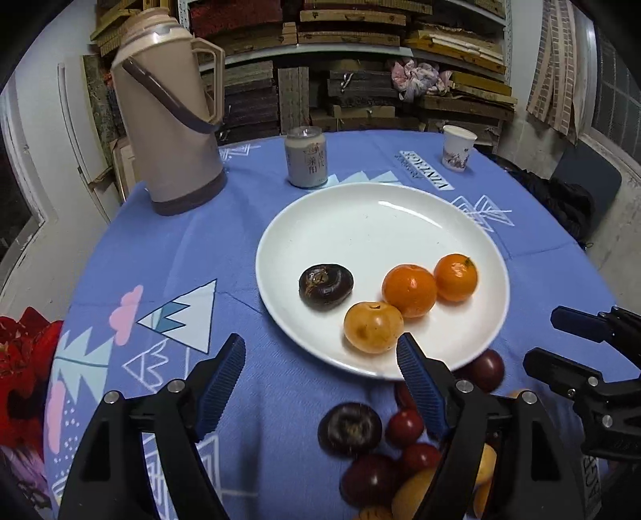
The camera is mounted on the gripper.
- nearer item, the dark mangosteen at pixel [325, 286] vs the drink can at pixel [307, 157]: the dark mangosteen
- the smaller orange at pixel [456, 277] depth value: 19.6cm
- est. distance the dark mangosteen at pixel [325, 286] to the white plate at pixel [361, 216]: 13.8cm
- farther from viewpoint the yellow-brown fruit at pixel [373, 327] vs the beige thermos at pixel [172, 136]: the beige thermos
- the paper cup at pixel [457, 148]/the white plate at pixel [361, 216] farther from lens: the paper cup
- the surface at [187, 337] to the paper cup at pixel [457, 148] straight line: 53.8cm
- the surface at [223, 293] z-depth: 24.8cm
